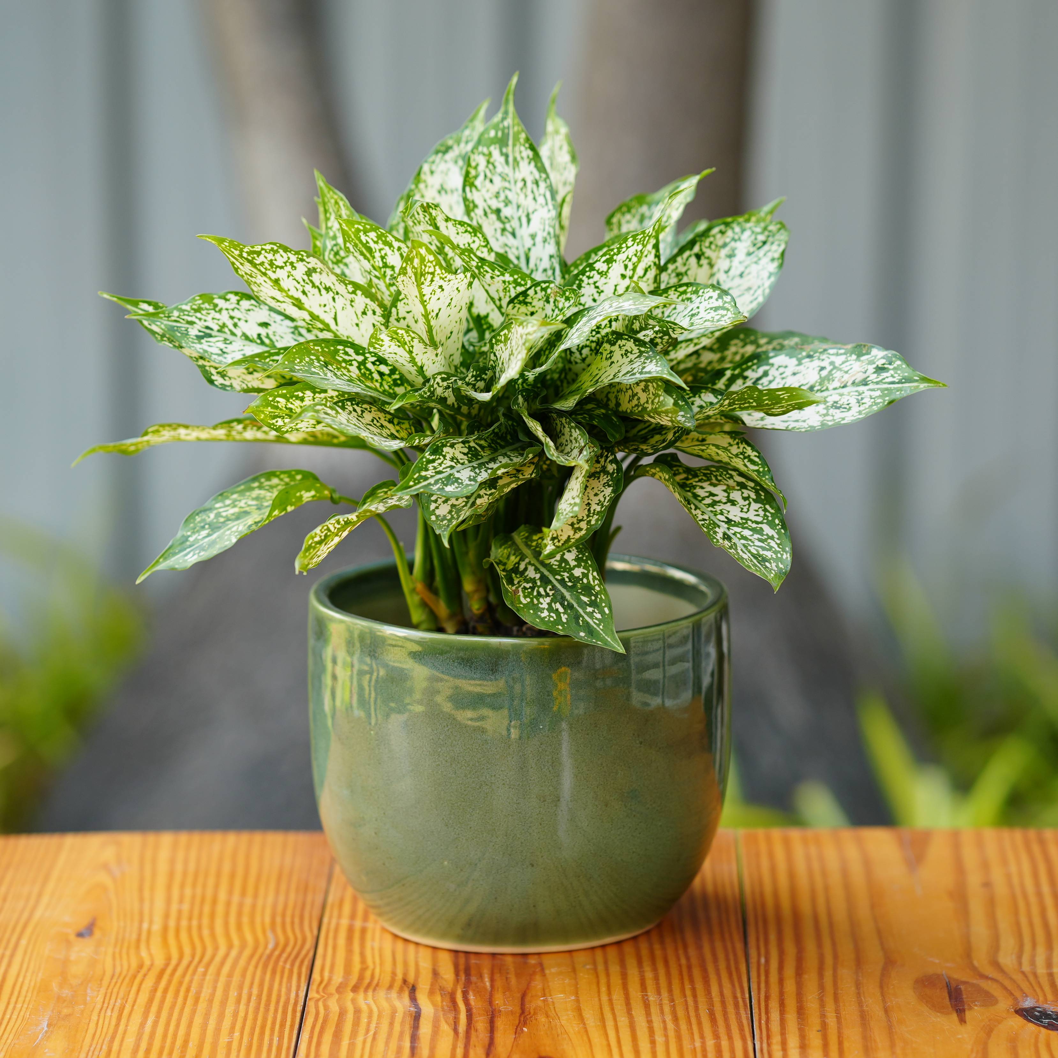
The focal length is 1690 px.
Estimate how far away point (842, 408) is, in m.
0.667
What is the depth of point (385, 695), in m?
0.694
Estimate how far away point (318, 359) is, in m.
0.658
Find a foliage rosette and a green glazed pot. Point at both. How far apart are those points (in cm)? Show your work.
Foliage rosette: at (515, 382), depth: about 66.3 cm
Green glazed pot: at (518, 762), depth: about 68.1 cm
Difference in the image plane: about 15.1 cm
Depth difference = 68.1 - 66.3 = 1.8 cm
Total distance = sqrt(difference in the image plane^2 + depth difference^2) = sqrt(15.1^2 + 1.8^2) = 15.2 cm
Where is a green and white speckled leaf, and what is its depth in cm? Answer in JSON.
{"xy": [218, 435], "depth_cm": 73.3}
